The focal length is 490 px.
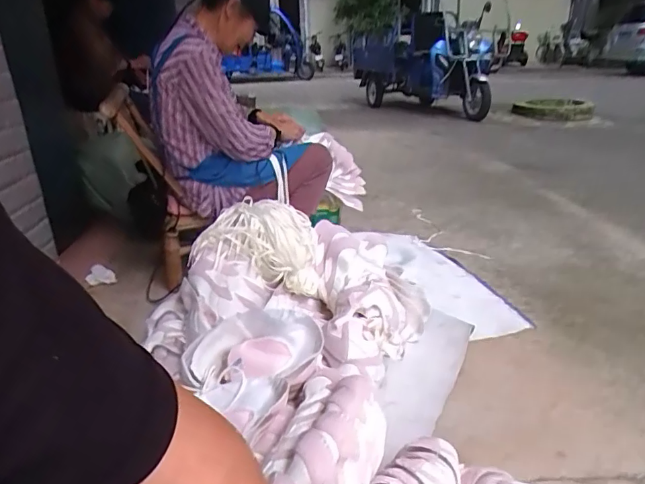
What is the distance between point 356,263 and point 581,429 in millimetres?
586

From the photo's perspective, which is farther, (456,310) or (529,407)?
(456,310)

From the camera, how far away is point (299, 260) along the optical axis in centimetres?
114.1

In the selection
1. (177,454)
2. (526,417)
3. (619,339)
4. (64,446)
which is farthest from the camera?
(619,339)

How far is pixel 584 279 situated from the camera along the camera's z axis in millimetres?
1521

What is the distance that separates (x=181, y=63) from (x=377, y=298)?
76.2cm

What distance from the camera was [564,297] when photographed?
1.47 m

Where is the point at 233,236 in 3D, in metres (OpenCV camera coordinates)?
(-0.208, -0.013, 1.143)

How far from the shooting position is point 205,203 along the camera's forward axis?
142.6 cm

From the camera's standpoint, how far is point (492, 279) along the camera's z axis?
162.1 cm

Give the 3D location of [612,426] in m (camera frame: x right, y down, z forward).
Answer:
(0.596, 0.379, 1.007)

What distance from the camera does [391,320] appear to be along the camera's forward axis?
43.14 inches

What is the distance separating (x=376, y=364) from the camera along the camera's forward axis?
1017 mm

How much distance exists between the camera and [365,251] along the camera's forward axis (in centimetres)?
122.4

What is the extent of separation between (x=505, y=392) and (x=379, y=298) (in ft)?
1.14

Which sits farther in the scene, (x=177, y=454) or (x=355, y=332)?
(x=355, y=332)

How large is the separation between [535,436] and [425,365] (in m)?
0.28

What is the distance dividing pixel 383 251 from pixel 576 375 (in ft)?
1.80

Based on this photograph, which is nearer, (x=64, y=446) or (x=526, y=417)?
(x=64, y=446)

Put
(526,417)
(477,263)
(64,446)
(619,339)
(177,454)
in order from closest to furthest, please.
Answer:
(64,446)
(177,454)
(526,417)
(619,339)
(477,263)

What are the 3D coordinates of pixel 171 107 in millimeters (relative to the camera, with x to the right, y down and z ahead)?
(-407, -364, 1321)

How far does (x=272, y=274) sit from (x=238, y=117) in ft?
1.46

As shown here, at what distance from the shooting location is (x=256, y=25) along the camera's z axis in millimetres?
1347
